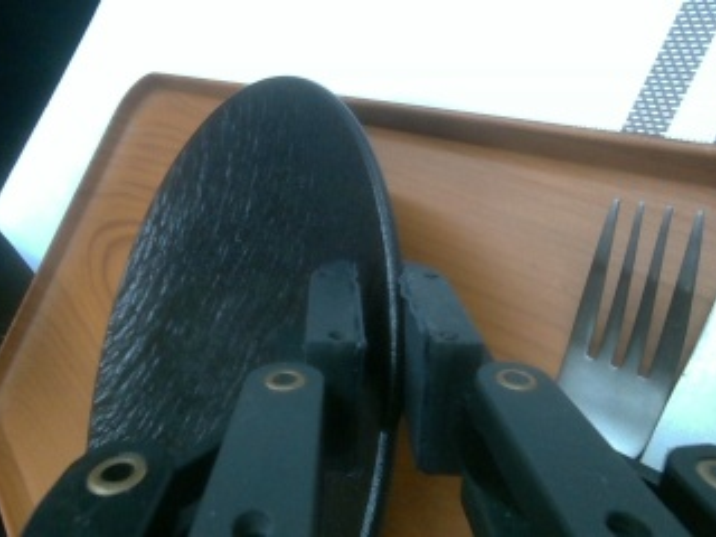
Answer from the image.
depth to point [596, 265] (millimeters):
135
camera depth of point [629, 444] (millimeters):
118
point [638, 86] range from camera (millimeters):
146
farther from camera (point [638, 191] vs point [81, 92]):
point [81, 92]
